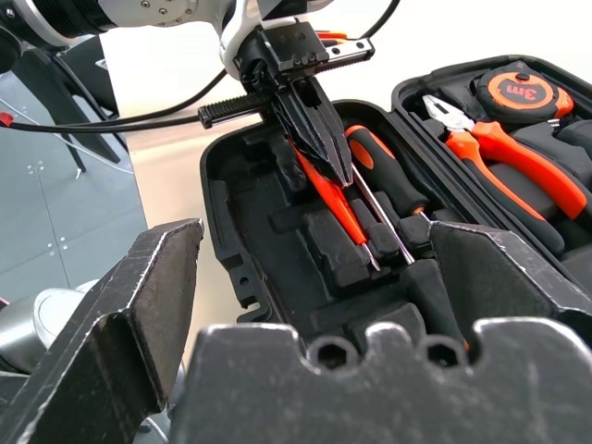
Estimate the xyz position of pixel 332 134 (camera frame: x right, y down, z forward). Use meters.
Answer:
(0.024, -0.051, 0.225)

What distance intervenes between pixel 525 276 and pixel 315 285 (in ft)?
0.493

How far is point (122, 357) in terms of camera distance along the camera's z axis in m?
0.061

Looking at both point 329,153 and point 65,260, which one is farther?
point 65,260

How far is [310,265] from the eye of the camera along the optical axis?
0.217m

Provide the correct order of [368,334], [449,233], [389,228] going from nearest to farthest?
[368,334] < [449,233] < [389,228]

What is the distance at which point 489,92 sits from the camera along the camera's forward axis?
0.903ft

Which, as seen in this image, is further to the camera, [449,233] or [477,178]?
[477,178]

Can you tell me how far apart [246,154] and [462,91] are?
0.175 metres

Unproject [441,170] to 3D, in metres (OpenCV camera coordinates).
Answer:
(0.092, -0.030, 0.229)

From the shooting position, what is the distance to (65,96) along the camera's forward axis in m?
0.917

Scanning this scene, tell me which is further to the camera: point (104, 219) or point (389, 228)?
point (104, 219)

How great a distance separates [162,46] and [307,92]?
0.279 m

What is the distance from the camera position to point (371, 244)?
205 millimetres

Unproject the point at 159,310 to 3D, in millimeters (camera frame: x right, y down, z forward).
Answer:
(-25, 17, 69)

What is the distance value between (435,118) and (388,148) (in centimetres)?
4.9

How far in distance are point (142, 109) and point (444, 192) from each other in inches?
11.06

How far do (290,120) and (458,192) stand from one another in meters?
0.109

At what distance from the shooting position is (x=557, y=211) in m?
0.216

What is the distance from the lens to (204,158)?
24.8 centimetres

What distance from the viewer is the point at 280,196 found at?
0.824 feet

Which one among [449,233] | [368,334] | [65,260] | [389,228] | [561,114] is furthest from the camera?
[65,260]

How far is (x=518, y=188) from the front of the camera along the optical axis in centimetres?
22.6
